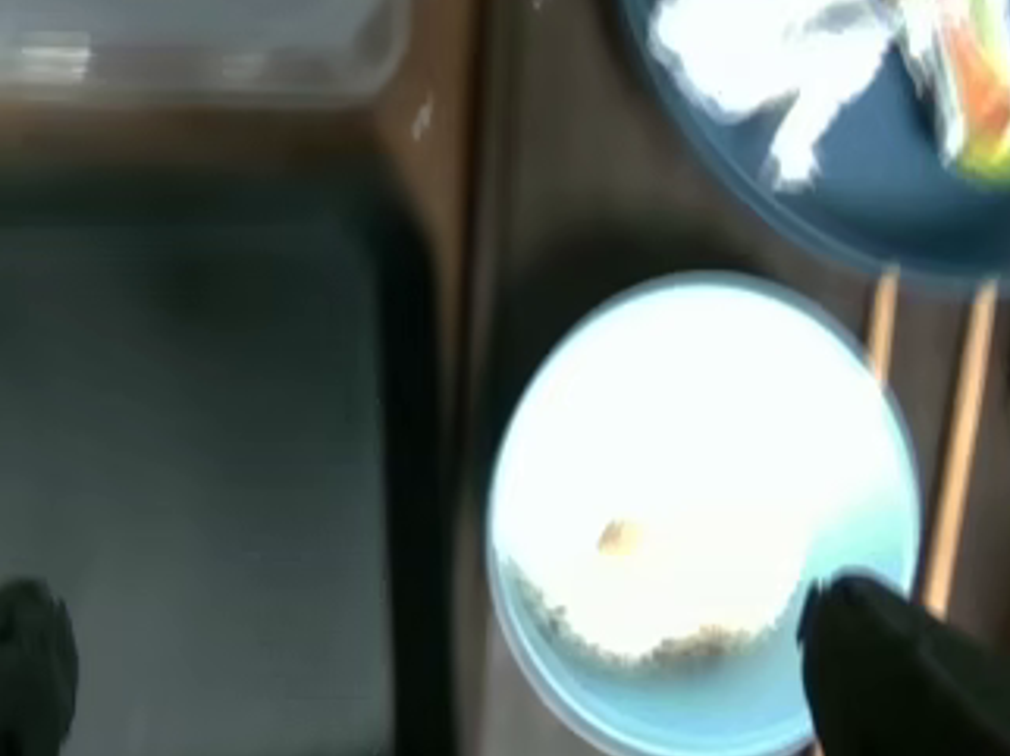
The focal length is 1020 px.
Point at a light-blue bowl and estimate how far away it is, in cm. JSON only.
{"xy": [707, 334], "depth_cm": 28.5}
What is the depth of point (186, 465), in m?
0.278
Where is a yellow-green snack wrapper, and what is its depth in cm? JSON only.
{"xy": [1005, 139], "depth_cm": 32.7}
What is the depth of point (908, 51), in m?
0.320
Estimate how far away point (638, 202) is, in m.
0.319
